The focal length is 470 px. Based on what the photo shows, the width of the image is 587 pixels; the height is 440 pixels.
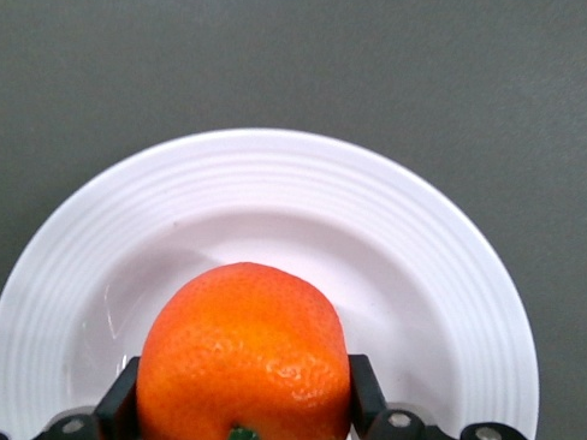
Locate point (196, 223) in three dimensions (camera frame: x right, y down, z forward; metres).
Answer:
(-0.039, 0.001, 0.186)

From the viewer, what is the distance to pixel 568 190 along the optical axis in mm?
208

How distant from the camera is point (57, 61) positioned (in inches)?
7.84

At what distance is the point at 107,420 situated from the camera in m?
0.12

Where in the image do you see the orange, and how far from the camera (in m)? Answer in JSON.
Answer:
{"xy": [243, 379], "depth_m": 0.118}

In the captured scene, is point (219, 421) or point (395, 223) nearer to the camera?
point (219, 421)

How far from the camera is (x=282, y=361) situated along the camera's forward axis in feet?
0.40

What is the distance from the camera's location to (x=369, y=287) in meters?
0.20

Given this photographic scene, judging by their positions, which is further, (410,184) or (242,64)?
(242,64)

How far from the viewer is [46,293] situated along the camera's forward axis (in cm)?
18.1

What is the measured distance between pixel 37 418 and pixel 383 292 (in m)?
0.15

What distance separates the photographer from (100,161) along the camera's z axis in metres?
0.20

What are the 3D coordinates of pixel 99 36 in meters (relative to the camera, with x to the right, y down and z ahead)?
(-0.084, -0.079, 0.198)

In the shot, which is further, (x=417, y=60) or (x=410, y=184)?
(x=417, y=60)

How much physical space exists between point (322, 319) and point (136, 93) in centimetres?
13.1

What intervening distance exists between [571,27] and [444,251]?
11.2 cm

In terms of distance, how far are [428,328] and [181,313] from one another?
0.360 ft

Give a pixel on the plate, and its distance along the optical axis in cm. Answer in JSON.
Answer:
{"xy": [253, 180], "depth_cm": 17.9}

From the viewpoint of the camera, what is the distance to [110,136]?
0.668 feet
